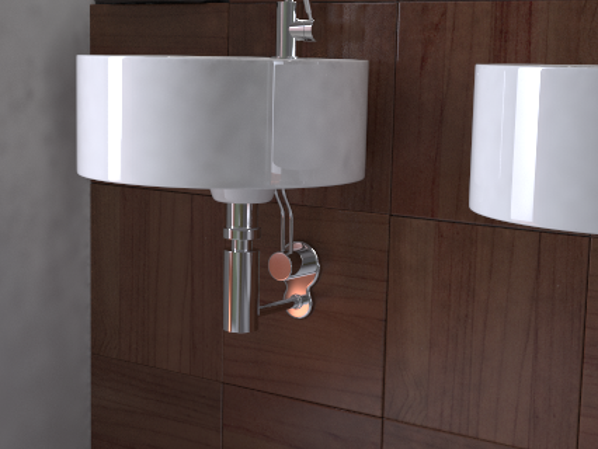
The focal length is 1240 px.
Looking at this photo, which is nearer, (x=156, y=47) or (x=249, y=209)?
(x=249, y=209)

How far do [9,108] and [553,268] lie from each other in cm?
94

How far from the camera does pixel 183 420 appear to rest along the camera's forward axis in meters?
2.17

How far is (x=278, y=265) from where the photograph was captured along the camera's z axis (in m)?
1.94

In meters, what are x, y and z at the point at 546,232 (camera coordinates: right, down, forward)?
(0.35, 0.01, 1.75)

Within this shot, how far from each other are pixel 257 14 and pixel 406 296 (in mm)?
511

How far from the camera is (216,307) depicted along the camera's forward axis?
210 cm

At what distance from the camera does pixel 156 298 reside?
7.15ft

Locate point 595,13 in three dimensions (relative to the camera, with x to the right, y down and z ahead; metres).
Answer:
(0.39, -0.28, 1.67)

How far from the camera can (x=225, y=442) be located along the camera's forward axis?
2122 mm

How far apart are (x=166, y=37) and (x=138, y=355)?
0.57 m

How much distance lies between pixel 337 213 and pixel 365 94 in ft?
0.85

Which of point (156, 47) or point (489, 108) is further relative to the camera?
point (156, 47)

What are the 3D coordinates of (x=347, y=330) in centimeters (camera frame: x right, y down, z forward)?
(8, 17, 195)

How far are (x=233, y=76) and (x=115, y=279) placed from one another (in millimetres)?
754

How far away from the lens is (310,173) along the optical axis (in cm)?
164

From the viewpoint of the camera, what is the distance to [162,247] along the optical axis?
7.09 feet

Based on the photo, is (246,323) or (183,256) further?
(183,256)

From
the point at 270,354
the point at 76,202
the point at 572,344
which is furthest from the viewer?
the point at 76,202

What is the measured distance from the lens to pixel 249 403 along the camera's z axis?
2082 mm

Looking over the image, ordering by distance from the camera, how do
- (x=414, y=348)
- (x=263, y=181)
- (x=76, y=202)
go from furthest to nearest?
(x=76, y=202) → (x=414, y=348) → (x=263, y=181)

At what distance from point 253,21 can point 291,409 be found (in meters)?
0.63

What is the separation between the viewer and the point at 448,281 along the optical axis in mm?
1842
